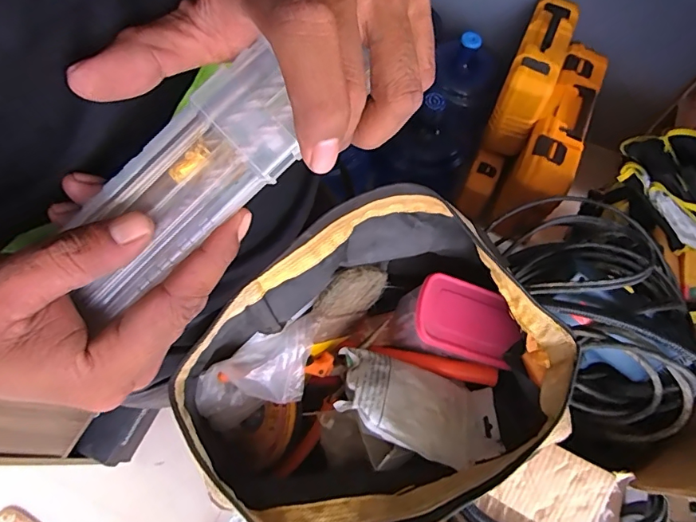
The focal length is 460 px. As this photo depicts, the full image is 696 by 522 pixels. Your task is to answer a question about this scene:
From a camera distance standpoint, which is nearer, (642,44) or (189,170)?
(189,170)

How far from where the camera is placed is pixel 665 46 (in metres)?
1.34

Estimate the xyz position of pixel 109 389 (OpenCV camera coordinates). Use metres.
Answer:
(-0.097, 0.052, 0.199)

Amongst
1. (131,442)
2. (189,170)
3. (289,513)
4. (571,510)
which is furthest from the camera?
(131,442)

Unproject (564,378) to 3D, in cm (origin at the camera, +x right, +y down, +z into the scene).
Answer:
(18.7, 10.0, 39.5)

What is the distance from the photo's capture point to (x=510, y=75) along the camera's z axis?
1.10 meters

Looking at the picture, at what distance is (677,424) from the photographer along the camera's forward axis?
52.8 cm

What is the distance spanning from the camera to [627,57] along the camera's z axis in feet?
4.69

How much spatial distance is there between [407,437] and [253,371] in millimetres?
147

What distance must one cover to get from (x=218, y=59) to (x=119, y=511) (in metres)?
1.30

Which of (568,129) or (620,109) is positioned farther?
(620,109)

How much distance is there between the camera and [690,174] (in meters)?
0.81

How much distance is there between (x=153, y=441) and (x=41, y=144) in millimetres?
1248

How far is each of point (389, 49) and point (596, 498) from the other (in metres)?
0.58

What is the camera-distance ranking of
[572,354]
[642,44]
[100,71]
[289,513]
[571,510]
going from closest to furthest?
[100,71] → [289,513] → [572,354] → [571,510] → [642,44]

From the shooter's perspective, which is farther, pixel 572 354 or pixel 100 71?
pixel 572 354

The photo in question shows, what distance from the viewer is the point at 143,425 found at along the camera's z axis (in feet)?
3.75

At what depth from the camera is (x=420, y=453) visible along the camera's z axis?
41.2 cm

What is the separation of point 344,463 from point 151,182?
0.35 m

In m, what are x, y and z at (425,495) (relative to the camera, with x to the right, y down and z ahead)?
(0.062, 0.183, 0.374)

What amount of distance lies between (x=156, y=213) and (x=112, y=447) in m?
1.00

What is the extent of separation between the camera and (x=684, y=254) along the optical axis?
83.0 centimetres

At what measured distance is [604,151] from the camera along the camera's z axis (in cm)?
149.3
